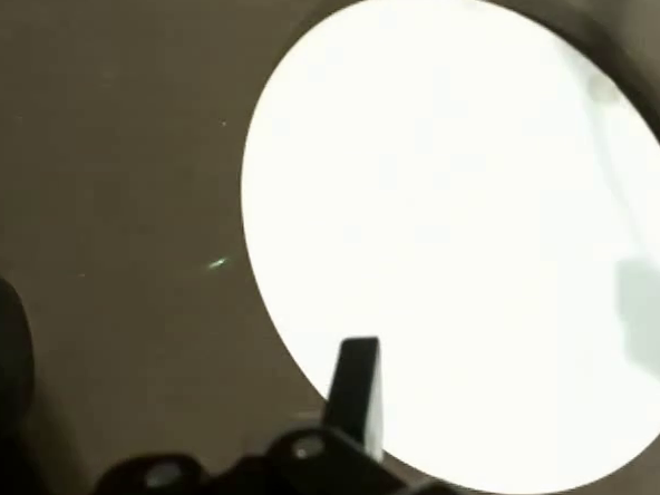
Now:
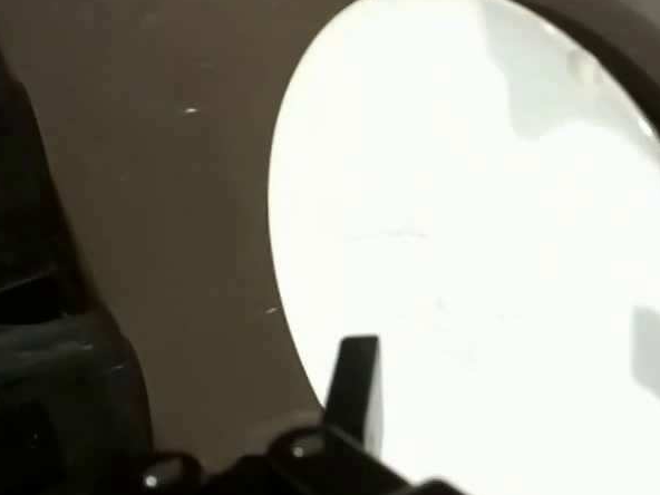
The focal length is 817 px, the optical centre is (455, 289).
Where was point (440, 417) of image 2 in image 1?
[416, 356]
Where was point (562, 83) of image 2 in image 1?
[582, 93]
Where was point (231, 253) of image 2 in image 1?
[167, 202]
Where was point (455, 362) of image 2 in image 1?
[437, 310]
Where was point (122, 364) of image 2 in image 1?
[0, 307]
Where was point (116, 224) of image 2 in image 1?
[1, 164]
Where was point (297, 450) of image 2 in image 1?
on the gripper
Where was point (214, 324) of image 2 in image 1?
[135, 270]
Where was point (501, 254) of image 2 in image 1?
[497, 223]
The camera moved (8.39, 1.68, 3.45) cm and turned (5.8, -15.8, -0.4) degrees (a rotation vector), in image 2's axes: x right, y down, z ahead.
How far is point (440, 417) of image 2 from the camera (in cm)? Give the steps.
Same point in image 1: (416, 356)
Lens distortion: small
With the camera's turn undone = (416, 356) rotated by (-5.8, 15.8, 0.4) degrees = (645, 444)
Shift in x = 645 - 440 = 205 px
Pixels from centre = 645 - 455 = 190 px
Depth = (focal length · move right - pixels from centre · move ahead) / shift = (817 · 8.39 - 190 · 3.45) / 205 = (6854.63 - 655.5) / 205 = 6199.13 / 205 = 30.2 cm
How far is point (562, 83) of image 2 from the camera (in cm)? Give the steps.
Same point in image 1: (582, 93)
Lens distortion: small
With the camera's turn undone = (582, 93) rotated by (-5.8, 15.8, 0.4) degrees = (826, 168)
Shift in x = 826 - 562 = 264 px
Pixels from centre = 826 - 455 = 371 px
Depth = (focal length · move right - pixels from centre · move ahead) / shift = (817 · 8.39 - 371 · 3.45) / 264 = (6854.63 - 1279.95) / 264 = 5574.68 / 264 = 21.1 cm
